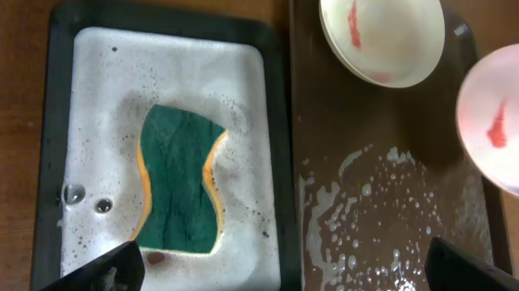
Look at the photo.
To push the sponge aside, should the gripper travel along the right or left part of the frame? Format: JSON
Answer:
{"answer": "left"}
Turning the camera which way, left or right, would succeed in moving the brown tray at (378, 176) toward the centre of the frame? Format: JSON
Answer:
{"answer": "right"}
